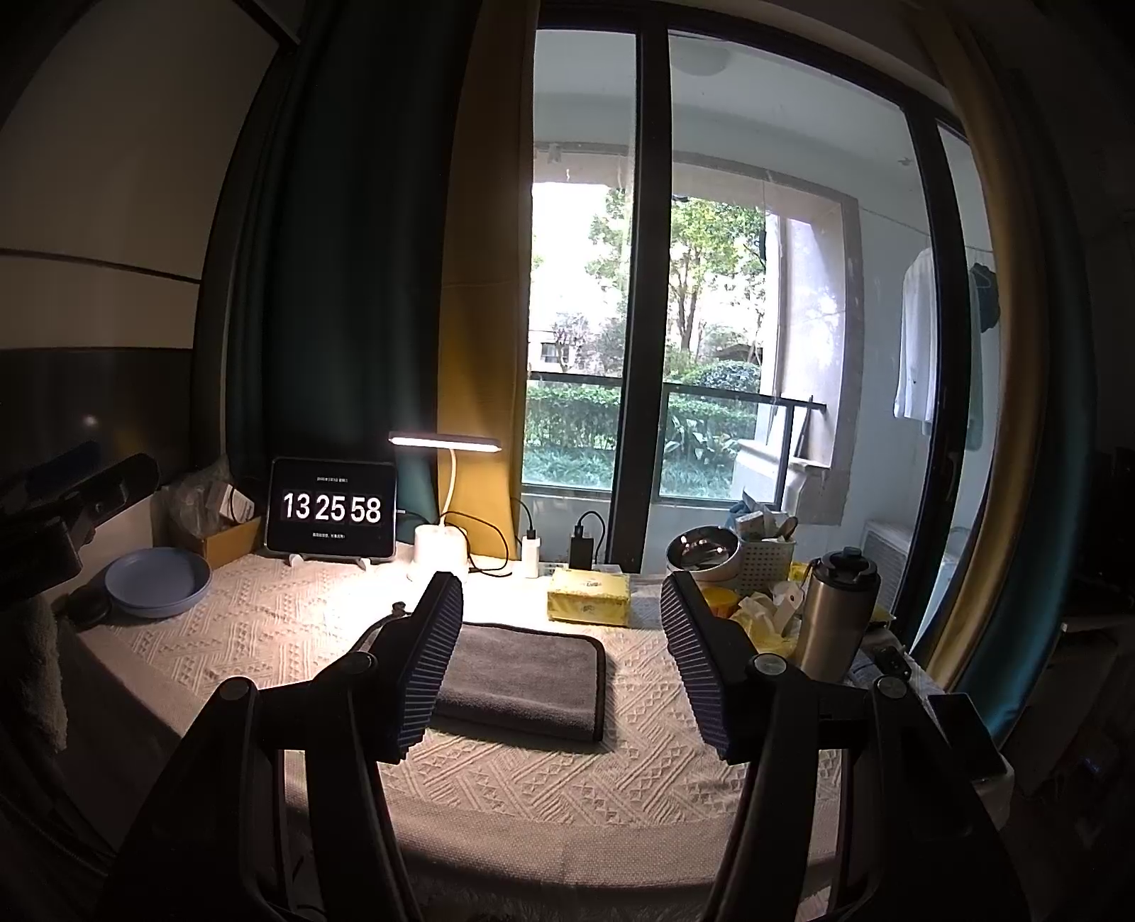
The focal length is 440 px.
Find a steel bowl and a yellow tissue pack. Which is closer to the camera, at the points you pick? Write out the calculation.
Steel bowl: at (703, 554), depth ≈ 66.7 cm
Yellow tissue pack: at (589, 596), depth ≈ 60.1 cm
Comparison: 60.1 < 66.7
Closer to the camera: yellow tissue pack
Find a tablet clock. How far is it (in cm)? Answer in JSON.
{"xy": [332, 508], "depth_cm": 71.4}
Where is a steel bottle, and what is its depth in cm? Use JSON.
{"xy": [838, 618], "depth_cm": 38.6}
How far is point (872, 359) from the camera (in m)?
1.933
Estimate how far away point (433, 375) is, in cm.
70.8
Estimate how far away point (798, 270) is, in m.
2.076
